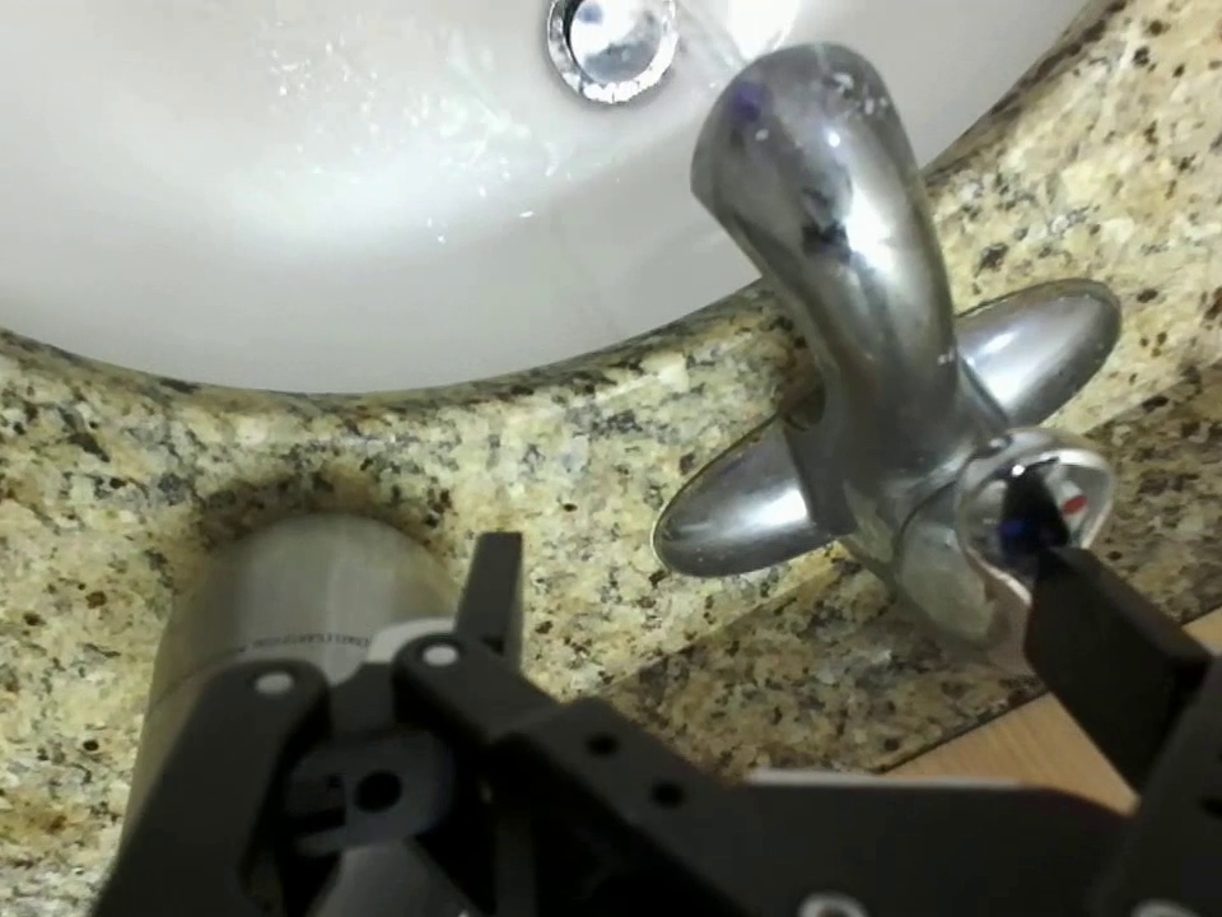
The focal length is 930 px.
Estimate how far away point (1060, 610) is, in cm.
15.0
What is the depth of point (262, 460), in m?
0.268
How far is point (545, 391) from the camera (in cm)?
27.2
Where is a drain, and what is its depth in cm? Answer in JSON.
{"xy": [612, 40], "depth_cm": 24.0}
